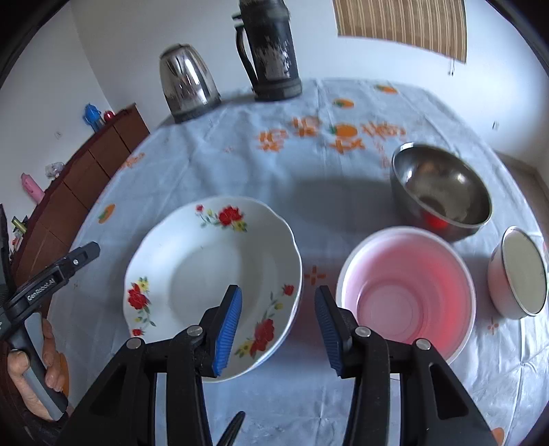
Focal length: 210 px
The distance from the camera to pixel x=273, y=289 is 16cm.
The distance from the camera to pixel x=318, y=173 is 28cm.
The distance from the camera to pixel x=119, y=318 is 20cm.
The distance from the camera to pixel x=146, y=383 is 5cm.
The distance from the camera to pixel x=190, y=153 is 38cm.
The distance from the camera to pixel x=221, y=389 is 15cm.
